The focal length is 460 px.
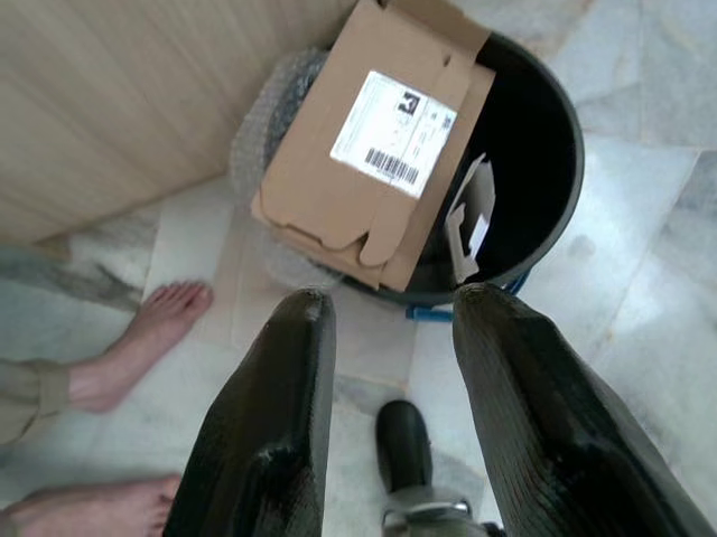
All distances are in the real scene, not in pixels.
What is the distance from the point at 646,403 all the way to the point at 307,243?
561 mm

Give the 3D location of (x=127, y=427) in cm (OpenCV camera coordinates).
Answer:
(-34.3, 23.9, 67.5)

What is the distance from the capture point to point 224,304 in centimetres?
70.8

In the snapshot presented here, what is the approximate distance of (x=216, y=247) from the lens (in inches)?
28.86

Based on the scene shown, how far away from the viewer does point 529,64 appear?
455mm

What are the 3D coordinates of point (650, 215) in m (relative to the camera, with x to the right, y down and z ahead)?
(0.459, -0.082, 0.709)

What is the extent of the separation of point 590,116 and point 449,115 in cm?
44.3

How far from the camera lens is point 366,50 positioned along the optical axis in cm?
44.8

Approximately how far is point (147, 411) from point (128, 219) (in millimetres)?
313

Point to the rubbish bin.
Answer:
(536,169)

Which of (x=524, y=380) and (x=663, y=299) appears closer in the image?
(x=524, y=380)

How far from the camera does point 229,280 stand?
71.8 cm

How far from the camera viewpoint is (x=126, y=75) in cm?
44.1

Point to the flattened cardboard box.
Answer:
(374, 152)

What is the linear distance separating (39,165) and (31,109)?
9.7 centimetres

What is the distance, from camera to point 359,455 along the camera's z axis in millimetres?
642

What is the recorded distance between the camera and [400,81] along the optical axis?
446 mm

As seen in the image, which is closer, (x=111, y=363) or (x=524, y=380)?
(x=524, y=380)

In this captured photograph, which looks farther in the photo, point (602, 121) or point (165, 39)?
point (602, 121)
